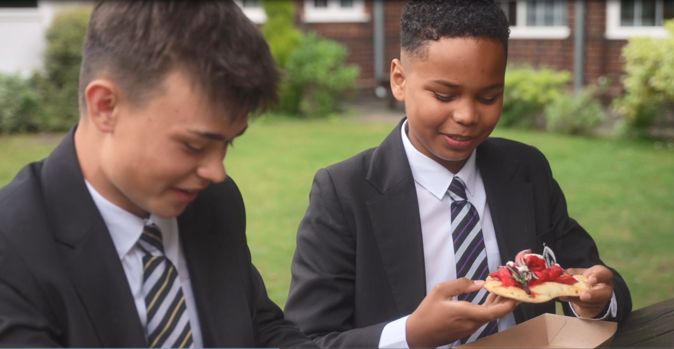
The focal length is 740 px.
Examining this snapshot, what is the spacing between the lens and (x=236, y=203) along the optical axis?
217 centimetres

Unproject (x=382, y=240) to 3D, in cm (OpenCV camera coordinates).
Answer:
(15, 22, 249)

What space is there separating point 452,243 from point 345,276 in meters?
0.38

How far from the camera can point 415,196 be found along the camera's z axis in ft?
8.32

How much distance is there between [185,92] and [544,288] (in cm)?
115

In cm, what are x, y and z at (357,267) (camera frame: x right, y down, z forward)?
(7, 31, 248)

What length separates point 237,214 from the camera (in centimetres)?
216

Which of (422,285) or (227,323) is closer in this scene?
(227,323)

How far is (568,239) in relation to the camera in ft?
9.00

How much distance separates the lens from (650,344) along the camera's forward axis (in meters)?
2.36

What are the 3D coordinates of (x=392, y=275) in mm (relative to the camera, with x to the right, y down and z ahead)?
(184, 334, 2461)

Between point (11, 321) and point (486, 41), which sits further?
point (486, 41)

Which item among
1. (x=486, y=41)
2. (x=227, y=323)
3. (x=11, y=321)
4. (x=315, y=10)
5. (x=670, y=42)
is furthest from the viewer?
(x=315, y=10)

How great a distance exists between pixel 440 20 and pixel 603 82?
1284 centimetres

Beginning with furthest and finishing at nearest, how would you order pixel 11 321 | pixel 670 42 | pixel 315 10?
1. pixel 315 10
2. pixel 670 42
3. pixel 11 321

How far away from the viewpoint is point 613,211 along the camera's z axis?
793cm

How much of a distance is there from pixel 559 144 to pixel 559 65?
14.6ft

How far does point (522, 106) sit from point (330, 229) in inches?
441

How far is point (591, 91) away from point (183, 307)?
457 inches

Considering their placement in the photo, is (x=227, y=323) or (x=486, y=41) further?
(x=486, y=41)

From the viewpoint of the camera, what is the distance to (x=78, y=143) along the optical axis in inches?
72.1

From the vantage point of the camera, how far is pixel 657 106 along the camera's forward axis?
11320 mm

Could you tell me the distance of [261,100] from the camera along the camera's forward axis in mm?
1801
